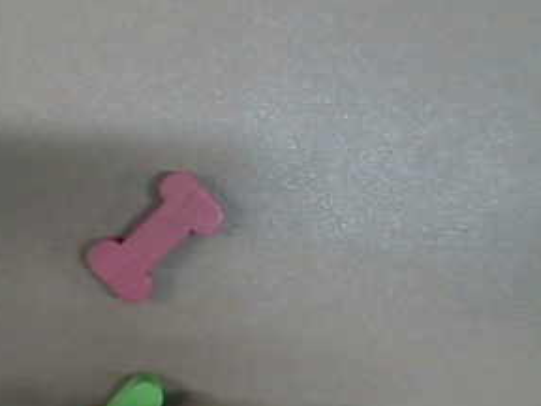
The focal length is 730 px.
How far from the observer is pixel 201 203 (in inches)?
6.71

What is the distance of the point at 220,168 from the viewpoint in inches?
7.01

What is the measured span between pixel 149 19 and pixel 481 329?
0.113 metres

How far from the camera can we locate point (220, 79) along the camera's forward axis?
177 mm

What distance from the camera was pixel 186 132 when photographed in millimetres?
176

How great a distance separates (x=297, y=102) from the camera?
0.181 meters

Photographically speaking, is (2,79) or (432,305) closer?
(2,79)

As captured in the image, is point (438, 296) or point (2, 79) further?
point (438, 296)

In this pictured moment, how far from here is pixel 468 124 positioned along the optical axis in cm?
18.8

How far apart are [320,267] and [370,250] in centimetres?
1.3

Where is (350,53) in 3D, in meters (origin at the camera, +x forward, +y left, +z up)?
(0.183, -0.019, 0.037)

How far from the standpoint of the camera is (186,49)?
17.6cm

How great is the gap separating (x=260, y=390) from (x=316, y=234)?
0.041 m

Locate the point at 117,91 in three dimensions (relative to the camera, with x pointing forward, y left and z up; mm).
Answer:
(173, 37, 27)

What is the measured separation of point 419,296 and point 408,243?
0.53 inches

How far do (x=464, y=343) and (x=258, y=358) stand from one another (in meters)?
0.052

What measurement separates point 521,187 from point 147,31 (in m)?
0.101

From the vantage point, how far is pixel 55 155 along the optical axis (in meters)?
0.171

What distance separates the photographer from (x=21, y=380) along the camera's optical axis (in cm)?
17.1

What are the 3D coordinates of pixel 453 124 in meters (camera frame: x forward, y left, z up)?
(0.188, -0.045, 0.019)
